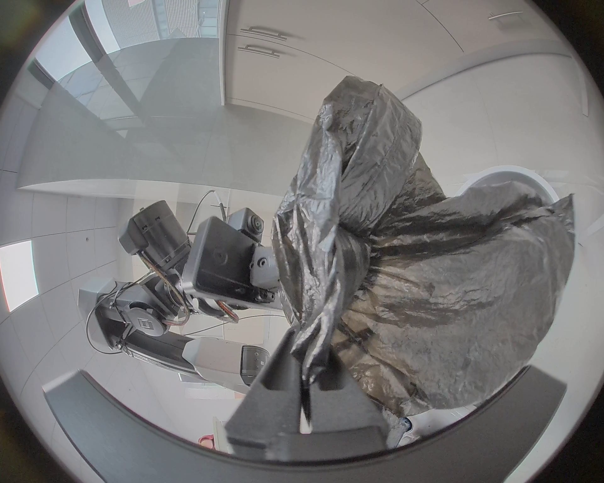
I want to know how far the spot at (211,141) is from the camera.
65.1 centimetres.

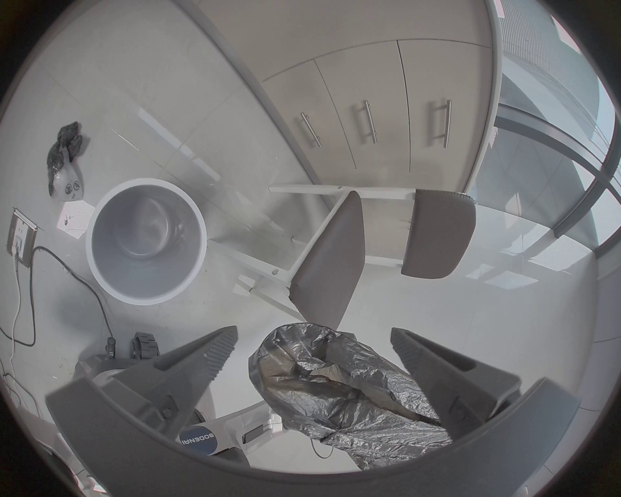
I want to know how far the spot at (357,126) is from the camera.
47.3 centimetres.

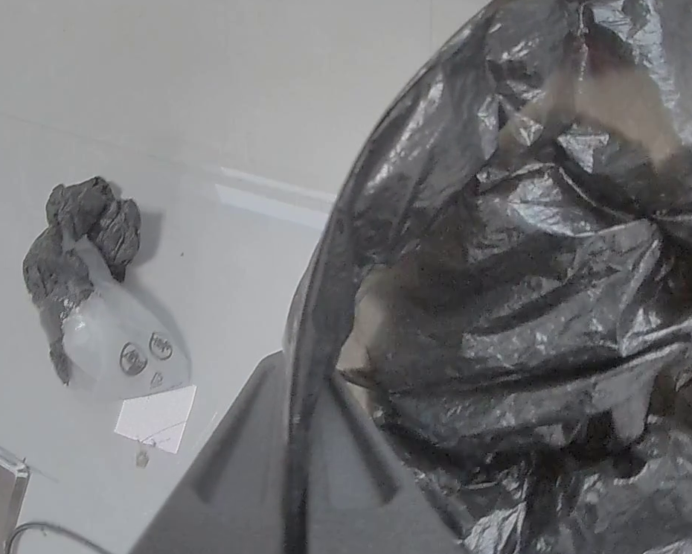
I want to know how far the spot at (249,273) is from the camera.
34.1 centimetres.

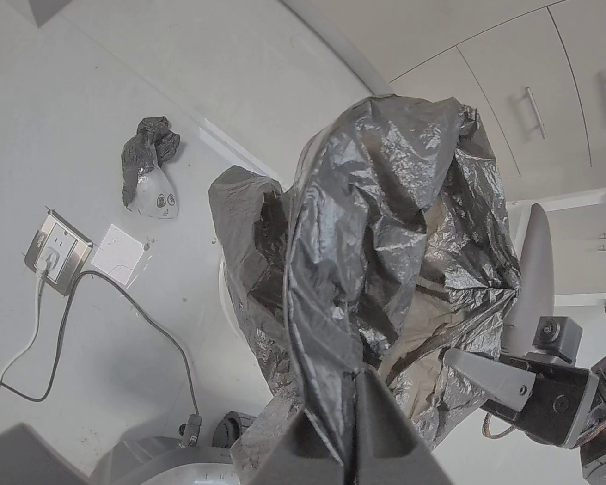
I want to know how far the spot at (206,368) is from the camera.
47.8 centimetres.

